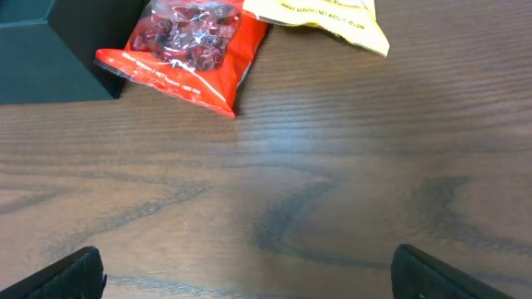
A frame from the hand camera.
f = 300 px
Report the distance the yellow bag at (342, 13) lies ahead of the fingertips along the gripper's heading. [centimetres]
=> about 16.3 cm
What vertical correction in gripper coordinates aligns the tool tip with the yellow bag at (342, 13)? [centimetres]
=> up: 7.8 cm
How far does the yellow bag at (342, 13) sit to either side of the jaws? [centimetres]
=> right: 7.0 cm
